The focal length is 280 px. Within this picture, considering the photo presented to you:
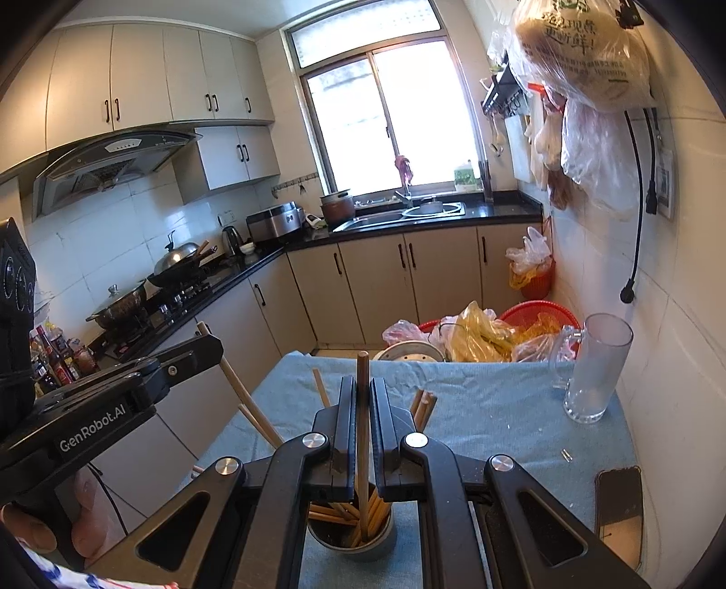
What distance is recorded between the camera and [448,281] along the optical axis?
54.09 inches

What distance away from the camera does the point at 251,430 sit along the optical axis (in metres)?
0.455

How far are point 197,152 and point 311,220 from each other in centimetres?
96.7

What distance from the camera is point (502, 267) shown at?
1.226 m

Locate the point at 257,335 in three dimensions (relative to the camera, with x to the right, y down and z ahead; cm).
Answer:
(-52.0, 11.8, 138.7)

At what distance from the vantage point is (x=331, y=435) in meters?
0.085

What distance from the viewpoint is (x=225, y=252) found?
5.819 feet

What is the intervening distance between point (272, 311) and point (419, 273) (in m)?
0.821

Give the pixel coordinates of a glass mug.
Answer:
[595,367]

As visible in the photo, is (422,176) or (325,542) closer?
(325,542)

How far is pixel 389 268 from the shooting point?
145.3 centimetres

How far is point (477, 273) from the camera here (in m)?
1.297

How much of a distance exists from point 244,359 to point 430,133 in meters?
1.789

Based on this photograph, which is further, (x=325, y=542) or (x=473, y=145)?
(x=473, y=145)

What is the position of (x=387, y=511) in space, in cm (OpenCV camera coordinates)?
(2.7, 17.9, 20.4)

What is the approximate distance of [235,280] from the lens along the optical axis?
1249mm

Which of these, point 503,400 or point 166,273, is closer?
point 503,400

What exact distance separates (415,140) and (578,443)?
1.895 m
